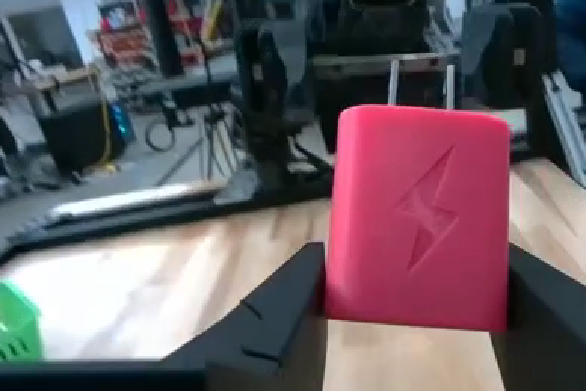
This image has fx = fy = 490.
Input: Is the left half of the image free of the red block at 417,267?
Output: yes
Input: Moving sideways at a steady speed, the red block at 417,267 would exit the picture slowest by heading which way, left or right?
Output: left
